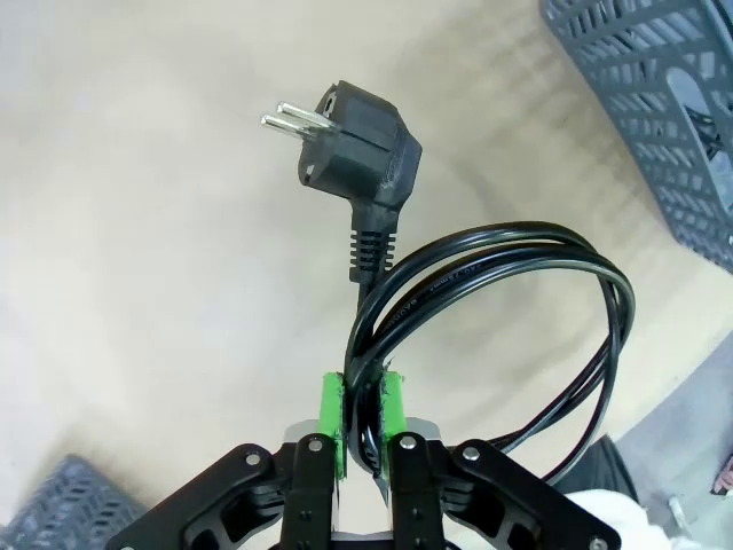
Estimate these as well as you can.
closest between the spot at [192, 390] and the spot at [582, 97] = The spot at [582, 97].
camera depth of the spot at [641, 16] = 11.6 cm.
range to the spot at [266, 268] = 23.5 cm.
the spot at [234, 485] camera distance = 9.1 cm.
